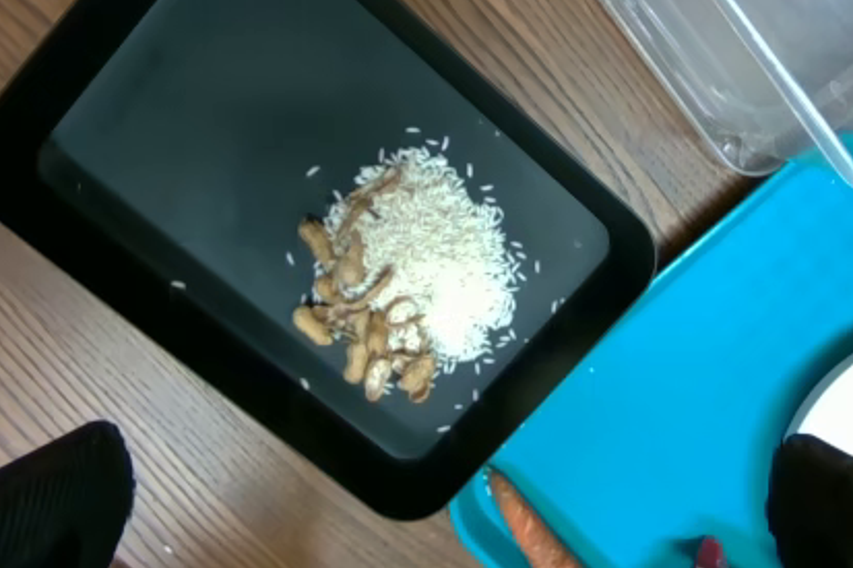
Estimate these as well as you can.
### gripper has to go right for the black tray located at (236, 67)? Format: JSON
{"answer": false}

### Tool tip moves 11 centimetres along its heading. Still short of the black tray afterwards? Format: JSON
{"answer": true}

